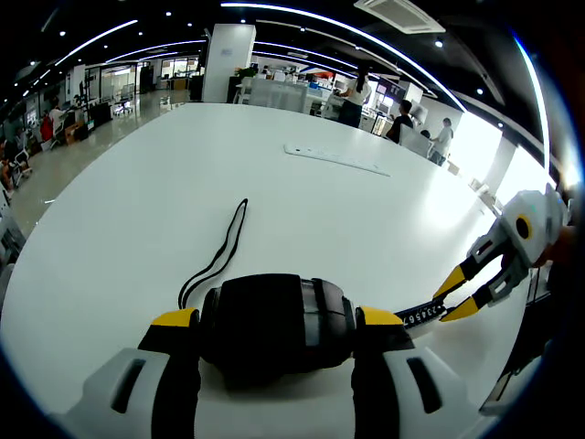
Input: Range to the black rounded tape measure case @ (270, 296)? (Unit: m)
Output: 0.08
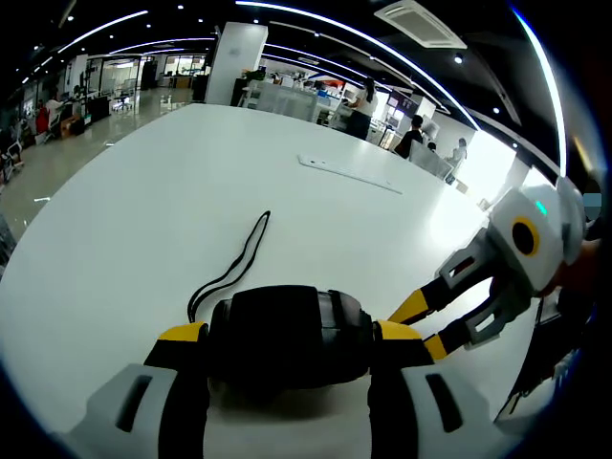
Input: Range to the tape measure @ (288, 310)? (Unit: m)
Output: 0.08
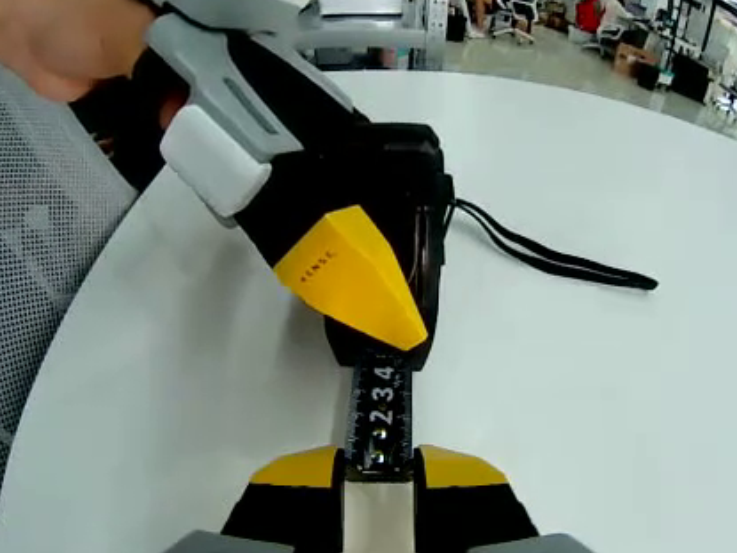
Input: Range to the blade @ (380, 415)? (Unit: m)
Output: 0.12
